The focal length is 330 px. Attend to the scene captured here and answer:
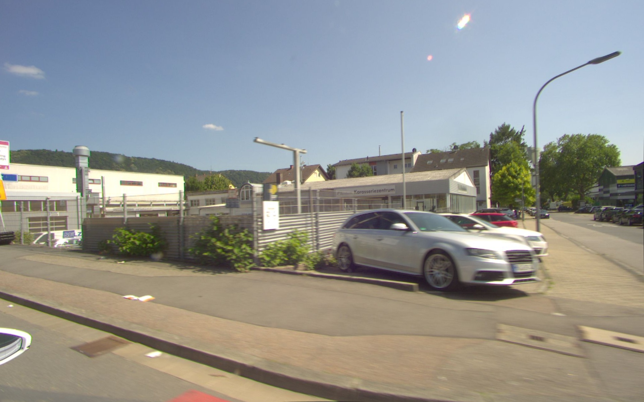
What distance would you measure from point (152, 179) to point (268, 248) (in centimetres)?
7037

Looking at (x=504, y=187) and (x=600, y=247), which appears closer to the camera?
(x=600, y=247)

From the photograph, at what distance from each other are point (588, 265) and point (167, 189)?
74644 millimetres

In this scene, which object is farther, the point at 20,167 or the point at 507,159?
the point at 507,159

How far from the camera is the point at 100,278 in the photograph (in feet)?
22.7

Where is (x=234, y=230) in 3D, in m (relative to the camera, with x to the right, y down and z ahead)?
(-1.92, 0.48, 7.19)

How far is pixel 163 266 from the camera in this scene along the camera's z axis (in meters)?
7.87

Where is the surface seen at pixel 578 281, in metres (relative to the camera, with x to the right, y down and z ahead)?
(5.36, 1.49, 6.90)

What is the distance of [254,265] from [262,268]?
0.65ft

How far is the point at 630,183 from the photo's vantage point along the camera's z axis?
65554mm

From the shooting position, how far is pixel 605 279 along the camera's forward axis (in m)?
7.13

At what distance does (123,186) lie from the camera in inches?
2489

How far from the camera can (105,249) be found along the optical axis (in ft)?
32.7

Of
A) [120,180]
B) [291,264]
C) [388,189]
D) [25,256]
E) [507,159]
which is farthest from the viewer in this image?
[507,159]

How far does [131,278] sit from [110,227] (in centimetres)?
399

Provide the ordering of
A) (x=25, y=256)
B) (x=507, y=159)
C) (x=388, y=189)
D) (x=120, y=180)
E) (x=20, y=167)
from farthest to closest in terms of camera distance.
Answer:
(x=507, y=159) → (x=120, y=180) → (x=20, y=167) → (x=388, y=189) → (x=25, y=256)

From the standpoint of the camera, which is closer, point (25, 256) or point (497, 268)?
point (497, 268)

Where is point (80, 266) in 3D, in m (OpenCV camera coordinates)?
(-6.22, 1.47, 8.48)

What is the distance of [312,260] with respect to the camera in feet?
26.9

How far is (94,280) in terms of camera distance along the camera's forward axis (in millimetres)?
6798

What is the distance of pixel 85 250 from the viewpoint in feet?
35.2

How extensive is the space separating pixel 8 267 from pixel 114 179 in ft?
202

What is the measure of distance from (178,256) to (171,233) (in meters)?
0.61
